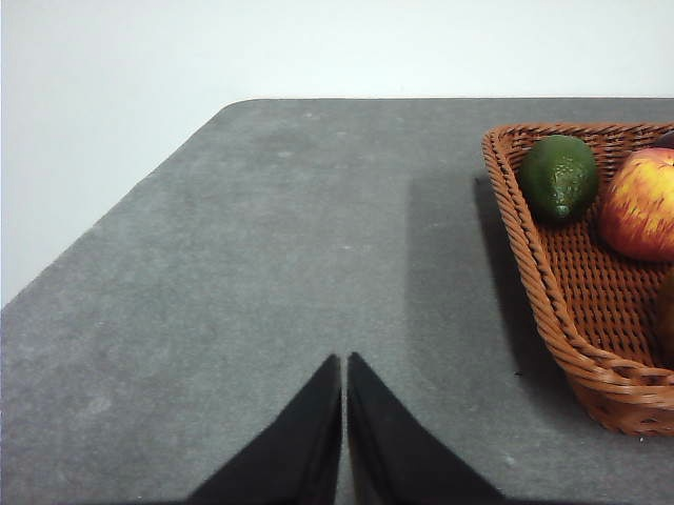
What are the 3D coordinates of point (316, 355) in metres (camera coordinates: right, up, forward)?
(-0.017, -0.060, 0.281)

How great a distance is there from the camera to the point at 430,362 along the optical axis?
27.3 cm

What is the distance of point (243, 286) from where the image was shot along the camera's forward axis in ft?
1.107

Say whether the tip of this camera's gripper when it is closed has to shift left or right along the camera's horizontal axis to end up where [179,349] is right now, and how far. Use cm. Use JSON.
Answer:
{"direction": "left", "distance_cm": 10.0}

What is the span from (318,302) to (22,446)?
0.578 ft

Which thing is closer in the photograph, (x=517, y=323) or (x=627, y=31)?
(x=517, y=323)

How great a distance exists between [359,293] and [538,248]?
0.395 feet

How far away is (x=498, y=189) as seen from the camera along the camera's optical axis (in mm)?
324

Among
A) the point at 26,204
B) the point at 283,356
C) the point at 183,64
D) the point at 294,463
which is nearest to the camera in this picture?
the point at 294,463

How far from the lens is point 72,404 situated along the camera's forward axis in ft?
0.843

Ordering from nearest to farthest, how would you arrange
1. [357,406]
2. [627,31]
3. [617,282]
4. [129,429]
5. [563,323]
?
[357,406] < [563,323] < [129,429] < [617,282] < [627,31]

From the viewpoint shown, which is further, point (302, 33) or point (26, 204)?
point (26, 204)

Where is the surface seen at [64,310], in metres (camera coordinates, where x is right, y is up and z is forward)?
(-0.188, -0.039, 0.322)

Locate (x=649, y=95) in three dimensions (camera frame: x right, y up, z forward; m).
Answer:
(0.422, 0.220, 0.666)

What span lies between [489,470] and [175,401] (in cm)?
16.2

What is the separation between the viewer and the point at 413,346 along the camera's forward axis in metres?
0.284

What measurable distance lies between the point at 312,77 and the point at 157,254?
415 mm

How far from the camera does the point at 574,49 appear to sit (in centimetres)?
63.9

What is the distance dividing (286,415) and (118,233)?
0.364 meters

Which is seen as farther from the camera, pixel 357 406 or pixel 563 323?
pixel 563 323

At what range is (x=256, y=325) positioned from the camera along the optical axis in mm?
303

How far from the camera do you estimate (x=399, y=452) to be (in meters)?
0.078

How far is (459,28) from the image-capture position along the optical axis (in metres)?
0.636

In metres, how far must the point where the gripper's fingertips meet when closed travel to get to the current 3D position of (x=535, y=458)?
0.148

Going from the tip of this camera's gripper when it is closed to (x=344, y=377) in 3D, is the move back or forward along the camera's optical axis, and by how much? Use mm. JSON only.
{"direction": "forward", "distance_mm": 144}

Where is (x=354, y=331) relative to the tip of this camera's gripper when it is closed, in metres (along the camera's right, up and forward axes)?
(0.005, -0.019, 0.173)

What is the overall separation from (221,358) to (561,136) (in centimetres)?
30.0
